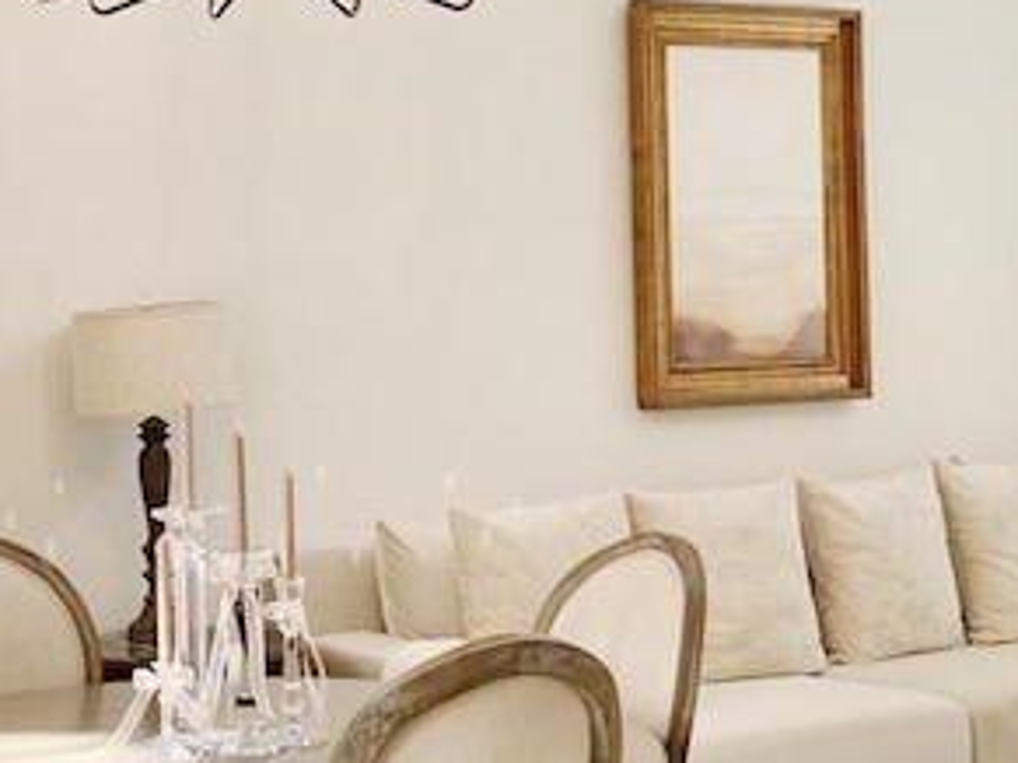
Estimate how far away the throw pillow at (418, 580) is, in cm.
560.5
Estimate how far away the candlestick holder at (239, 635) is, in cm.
376.4
